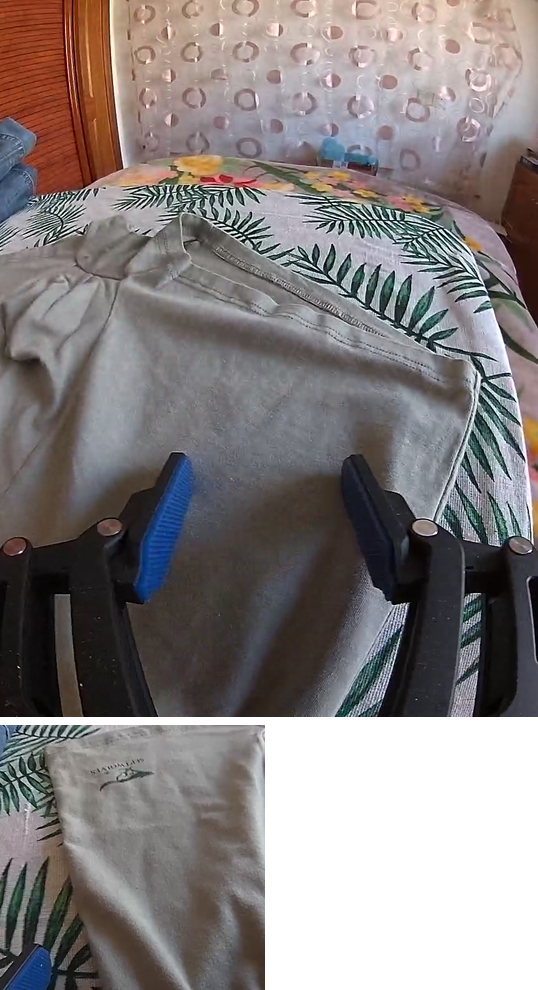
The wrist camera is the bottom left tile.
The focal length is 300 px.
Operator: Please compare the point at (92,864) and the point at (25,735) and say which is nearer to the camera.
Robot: The point at (92,864).
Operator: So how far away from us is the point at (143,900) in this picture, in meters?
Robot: 0.129m.
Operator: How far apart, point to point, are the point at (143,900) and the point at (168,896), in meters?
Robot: 0.011m.
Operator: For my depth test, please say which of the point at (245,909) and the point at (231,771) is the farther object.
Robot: The point at (231,771).
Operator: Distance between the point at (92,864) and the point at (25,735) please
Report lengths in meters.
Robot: 0.180m.
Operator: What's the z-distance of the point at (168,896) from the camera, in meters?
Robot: 0.130m.
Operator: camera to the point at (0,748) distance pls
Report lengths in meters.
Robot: 0.206m.
